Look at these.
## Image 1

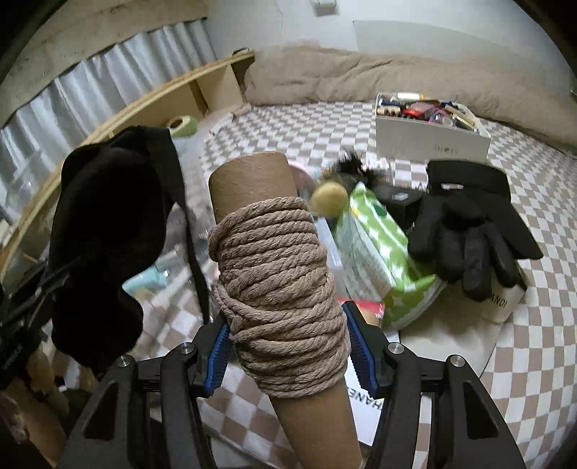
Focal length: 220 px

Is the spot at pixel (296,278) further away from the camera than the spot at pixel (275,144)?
no
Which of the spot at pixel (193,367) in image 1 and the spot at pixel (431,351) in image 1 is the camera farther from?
the spot at pixel (431,351) in image 1
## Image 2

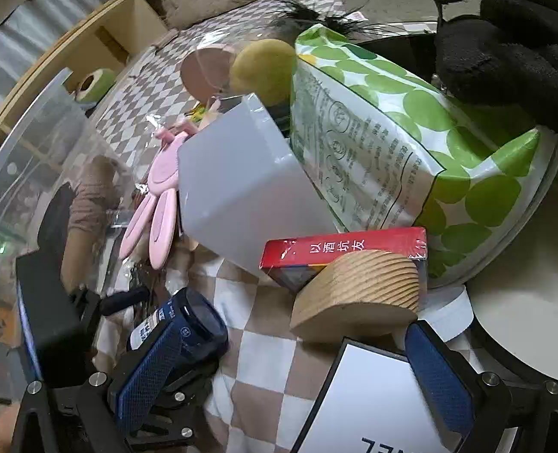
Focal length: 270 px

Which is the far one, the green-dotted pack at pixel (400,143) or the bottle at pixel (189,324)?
the bottle
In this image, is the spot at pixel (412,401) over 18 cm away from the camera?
no
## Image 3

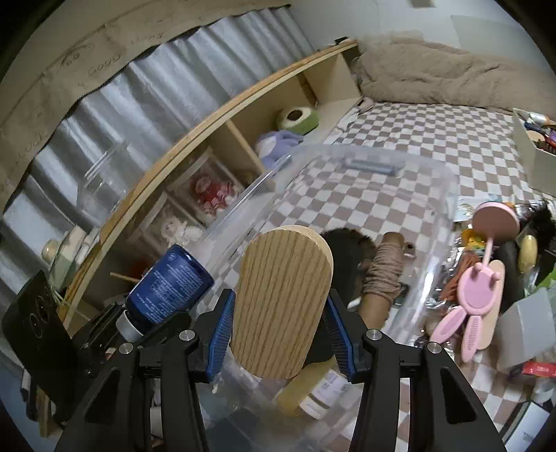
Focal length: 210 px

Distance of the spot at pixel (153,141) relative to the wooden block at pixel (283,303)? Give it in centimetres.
76.1 cm
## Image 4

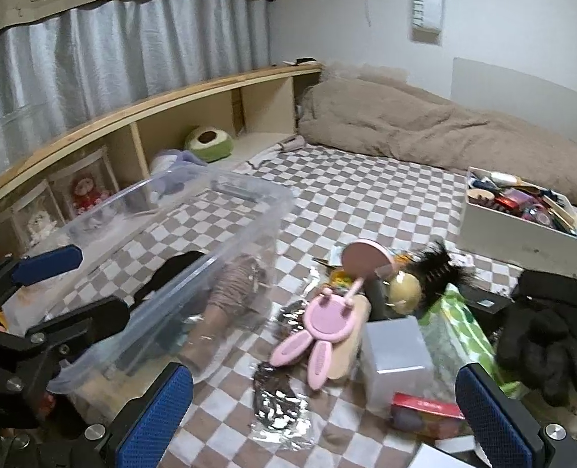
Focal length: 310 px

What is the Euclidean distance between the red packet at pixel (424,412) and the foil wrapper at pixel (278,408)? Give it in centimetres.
18.5 cm
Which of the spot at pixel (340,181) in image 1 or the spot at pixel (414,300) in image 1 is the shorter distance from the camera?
the spot at pixel (414,300) in image 1
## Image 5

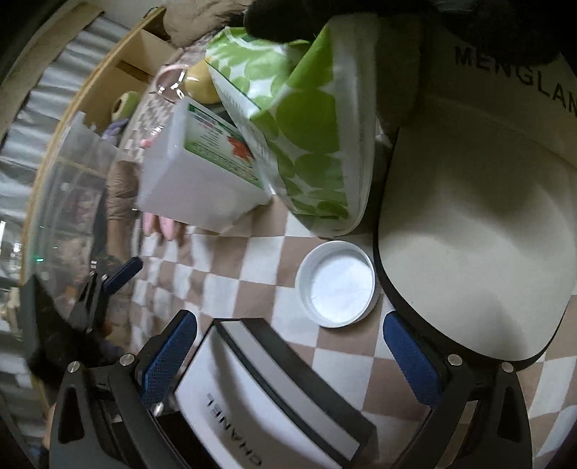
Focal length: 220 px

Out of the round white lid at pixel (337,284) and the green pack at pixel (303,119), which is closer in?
the green pack
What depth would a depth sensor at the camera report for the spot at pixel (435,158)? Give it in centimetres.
8.2 cm
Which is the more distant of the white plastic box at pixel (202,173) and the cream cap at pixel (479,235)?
the white plastic box
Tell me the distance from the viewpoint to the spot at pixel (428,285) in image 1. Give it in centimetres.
19.6 cm
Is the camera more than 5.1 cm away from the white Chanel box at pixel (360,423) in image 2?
yes
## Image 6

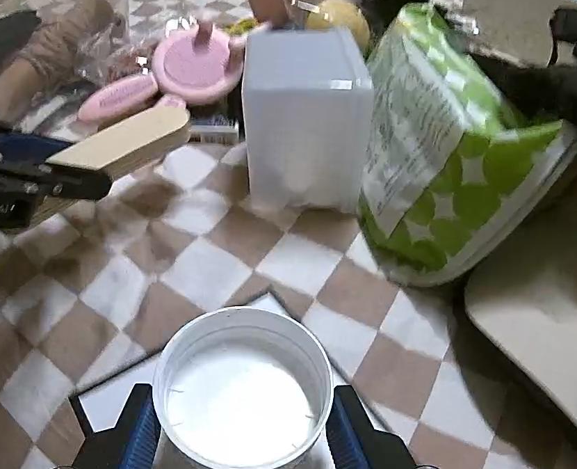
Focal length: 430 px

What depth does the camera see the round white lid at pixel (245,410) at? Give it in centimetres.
11.5 cm
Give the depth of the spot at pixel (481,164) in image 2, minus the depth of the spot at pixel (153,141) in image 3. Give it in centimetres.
-52.3 cm
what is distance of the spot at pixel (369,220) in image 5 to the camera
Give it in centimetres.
13.5 cm
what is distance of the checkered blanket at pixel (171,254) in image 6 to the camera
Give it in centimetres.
24.0 cm
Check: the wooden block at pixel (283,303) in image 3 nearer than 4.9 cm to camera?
no
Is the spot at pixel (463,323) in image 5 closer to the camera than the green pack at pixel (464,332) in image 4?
yes
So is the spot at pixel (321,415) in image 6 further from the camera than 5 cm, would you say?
yes
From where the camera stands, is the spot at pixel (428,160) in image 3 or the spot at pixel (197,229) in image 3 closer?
the spot at pixel (428,160) in image 3
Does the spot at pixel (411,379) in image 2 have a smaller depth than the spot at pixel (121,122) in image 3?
yes
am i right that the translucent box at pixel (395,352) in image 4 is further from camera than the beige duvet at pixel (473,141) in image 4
no
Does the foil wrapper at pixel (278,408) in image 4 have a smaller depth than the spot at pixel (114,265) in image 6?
no
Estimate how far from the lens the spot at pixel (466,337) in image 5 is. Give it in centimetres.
6.5 cm
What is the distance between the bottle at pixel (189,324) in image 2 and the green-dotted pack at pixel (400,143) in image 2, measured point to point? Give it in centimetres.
15.8 cm
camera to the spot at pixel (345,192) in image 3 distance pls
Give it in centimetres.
51.8 cm
